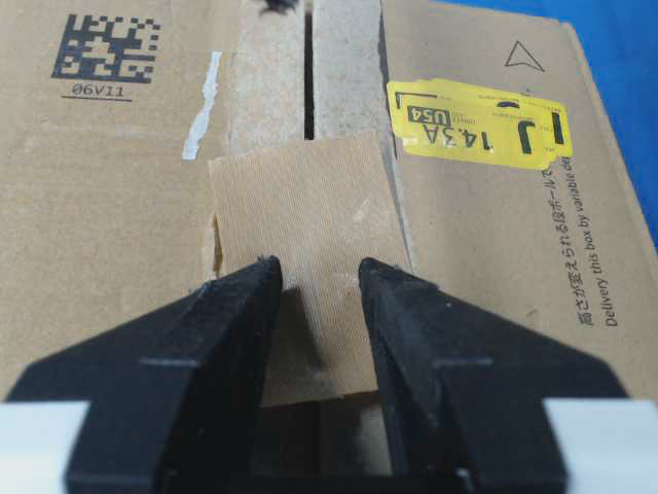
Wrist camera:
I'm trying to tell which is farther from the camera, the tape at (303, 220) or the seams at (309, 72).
the seams

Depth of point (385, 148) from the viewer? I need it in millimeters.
approximately 199 millimeters

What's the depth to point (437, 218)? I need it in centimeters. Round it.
approximately 19 centimeters

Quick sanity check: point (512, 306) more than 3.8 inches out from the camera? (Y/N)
Y

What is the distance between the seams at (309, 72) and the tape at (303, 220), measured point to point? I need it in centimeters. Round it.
approximately 6 centimeters

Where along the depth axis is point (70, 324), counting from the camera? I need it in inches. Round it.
approximately 6 inches

